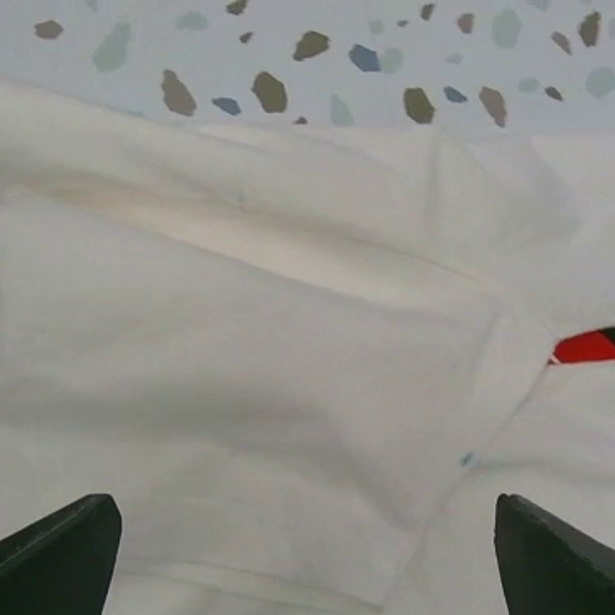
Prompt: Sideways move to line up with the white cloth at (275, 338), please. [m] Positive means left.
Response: 0.019

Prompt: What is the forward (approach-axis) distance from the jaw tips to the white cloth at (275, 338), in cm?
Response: 12.7

